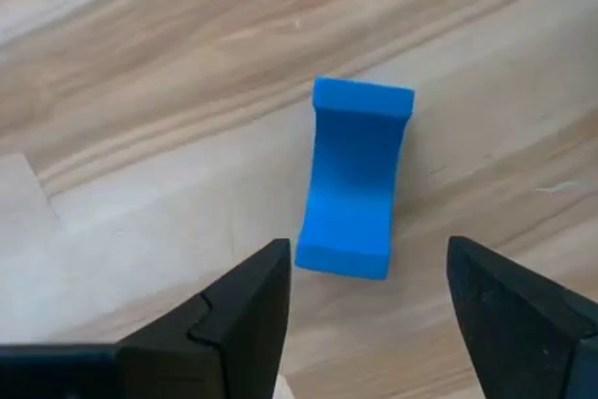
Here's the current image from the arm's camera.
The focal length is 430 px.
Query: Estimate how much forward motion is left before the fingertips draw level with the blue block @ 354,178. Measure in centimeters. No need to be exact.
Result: 4 centimeters
